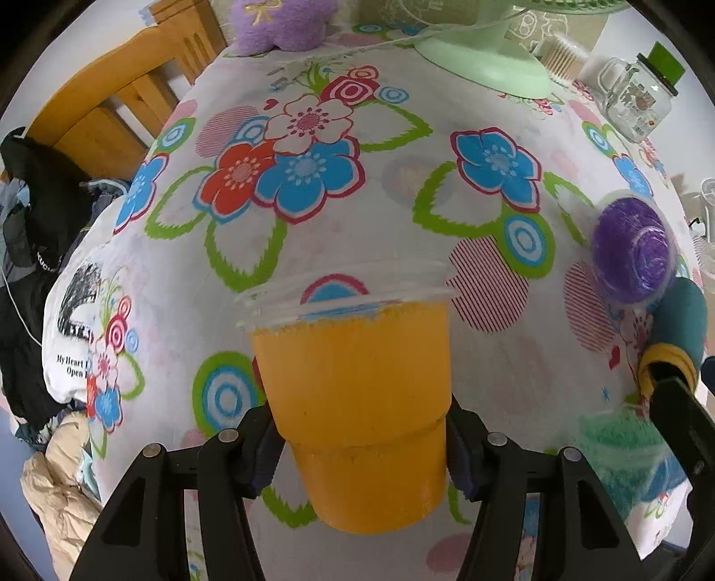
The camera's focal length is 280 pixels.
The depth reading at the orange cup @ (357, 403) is 6.6 cm.
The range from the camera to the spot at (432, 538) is 11.9 cm.
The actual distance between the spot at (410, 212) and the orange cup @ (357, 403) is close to 12.5 cm.
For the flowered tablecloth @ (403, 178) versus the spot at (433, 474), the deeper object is the flowered tablecloth @ (403, 178).
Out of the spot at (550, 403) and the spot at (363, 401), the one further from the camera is the spot at (550, 403).
